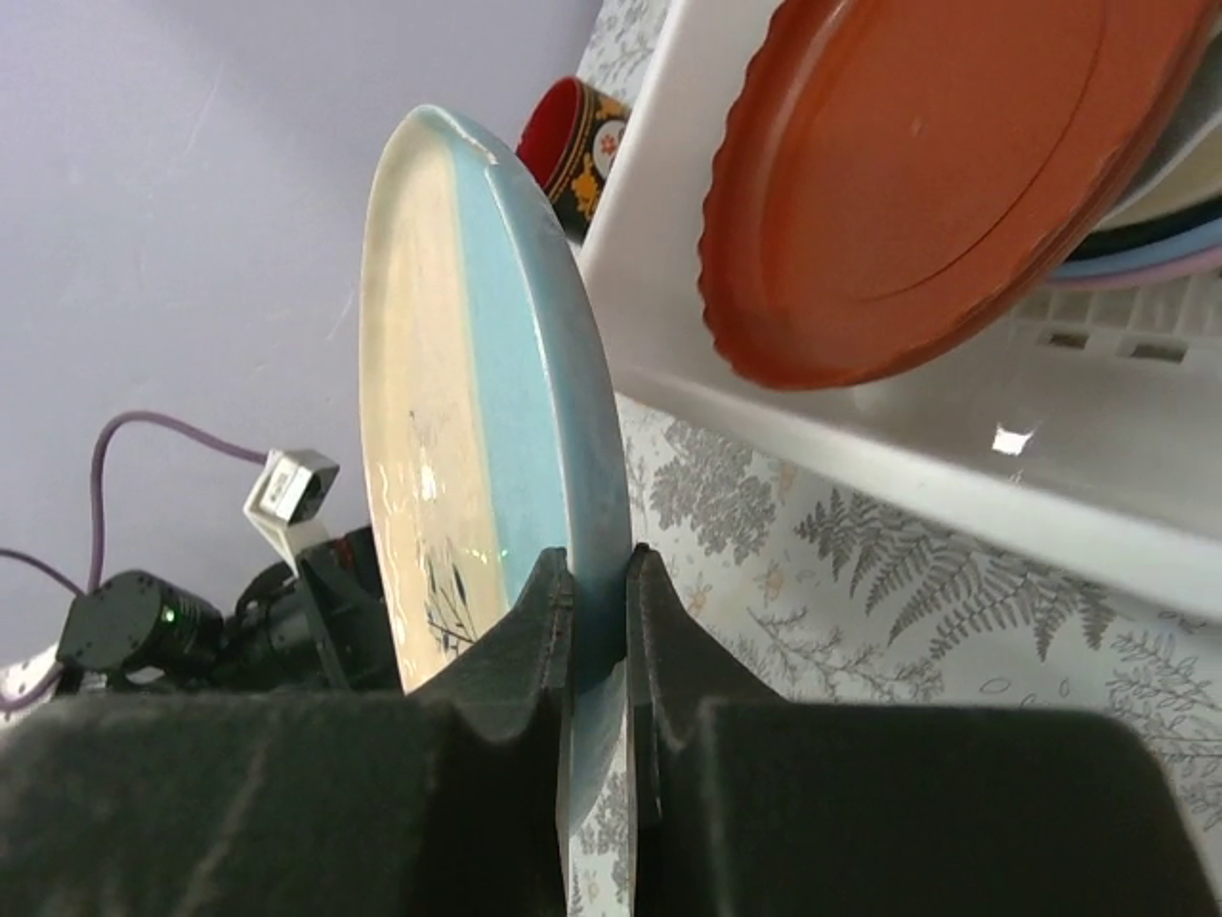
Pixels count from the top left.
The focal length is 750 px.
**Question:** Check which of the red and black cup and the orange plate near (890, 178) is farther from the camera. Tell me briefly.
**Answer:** Farther: the red and black cup

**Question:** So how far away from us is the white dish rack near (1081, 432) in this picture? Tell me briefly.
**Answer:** Around 10.4 inches.

